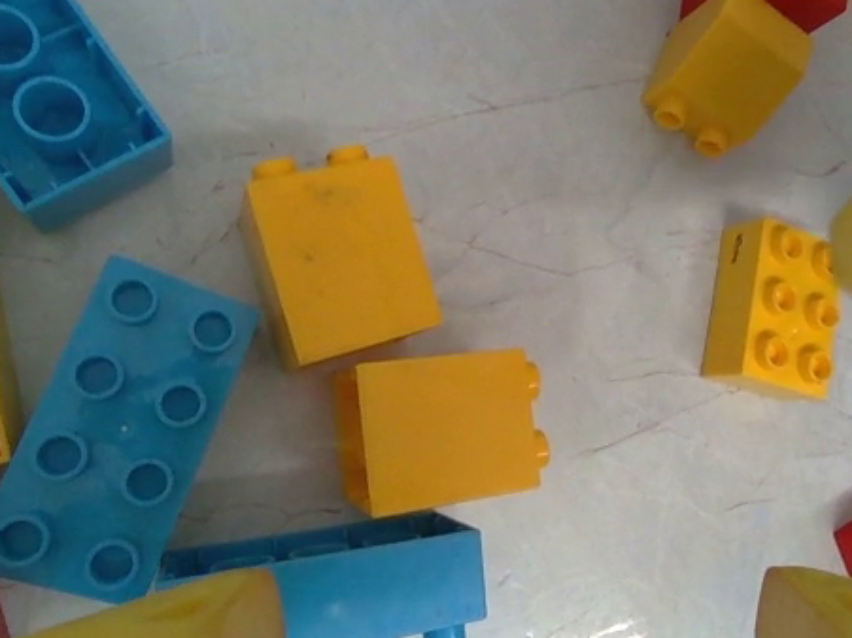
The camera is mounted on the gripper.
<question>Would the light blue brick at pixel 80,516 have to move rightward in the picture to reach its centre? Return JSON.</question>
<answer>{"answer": "yes"}</answer>
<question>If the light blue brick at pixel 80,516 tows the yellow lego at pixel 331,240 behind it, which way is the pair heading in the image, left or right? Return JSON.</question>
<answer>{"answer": "left"}</answer>
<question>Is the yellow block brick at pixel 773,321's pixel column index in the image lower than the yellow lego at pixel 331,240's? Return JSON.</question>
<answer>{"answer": "no"}</answer>
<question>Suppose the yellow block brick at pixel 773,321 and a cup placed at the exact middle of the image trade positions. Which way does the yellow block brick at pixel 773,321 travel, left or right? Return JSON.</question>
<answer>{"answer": "left"}</answer>
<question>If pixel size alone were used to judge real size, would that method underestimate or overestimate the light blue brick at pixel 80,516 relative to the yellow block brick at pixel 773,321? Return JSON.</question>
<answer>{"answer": "overestimate"}</answer>
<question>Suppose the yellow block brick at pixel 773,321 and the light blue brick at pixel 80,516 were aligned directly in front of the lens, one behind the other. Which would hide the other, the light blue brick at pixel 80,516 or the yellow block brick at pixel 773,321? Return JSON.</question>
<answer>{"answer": "the light blue brick"}</answer>
